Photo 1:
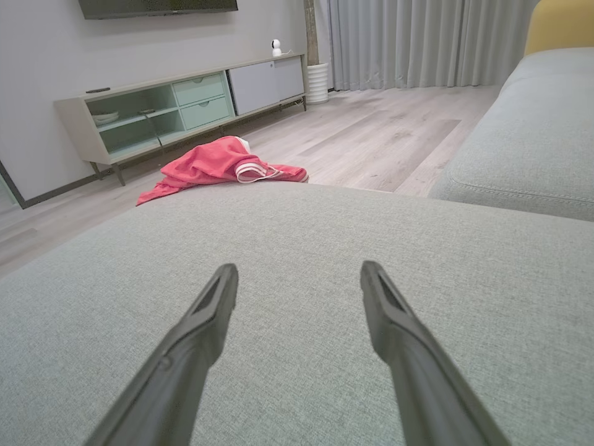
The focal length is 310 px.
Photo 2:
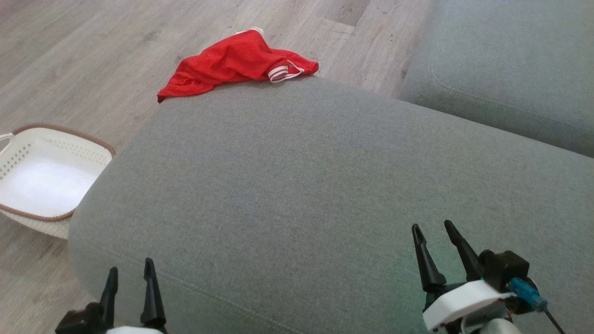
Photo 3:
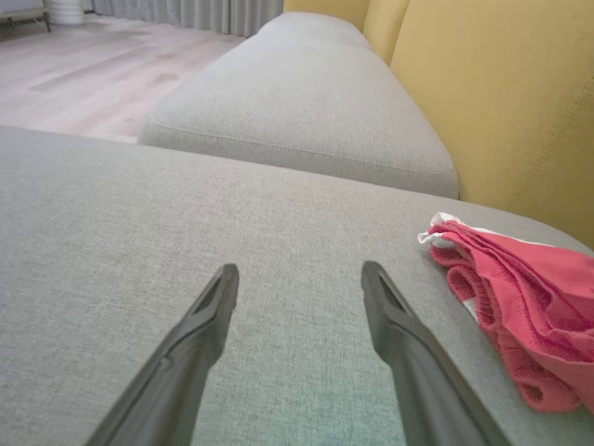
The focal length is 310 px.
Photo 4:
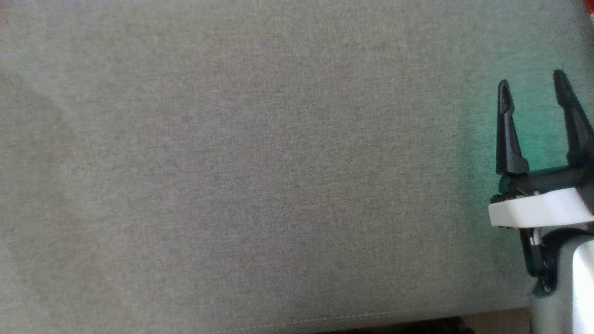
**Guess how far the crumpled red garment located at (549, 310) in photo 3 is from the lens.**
~0.15 m

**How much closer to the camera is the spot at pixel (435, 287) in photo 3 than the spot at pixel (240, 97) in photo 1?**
2.17 m

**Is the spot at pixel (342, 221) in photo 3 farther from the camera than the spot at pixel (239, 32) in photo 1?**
No

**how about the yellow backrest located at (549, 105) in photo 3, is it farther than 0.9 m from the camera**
No

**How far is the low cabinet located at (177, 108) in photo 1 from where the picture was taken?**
~2.01 m

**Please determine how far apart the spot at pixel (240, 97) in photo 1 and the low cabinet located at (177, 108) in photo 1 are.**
~0.56 m

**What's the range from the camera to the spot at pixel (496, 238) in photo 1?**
~0.29 m

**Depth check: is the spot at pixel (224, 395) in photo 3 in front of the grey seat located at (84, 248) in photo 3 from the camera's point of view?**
Yes

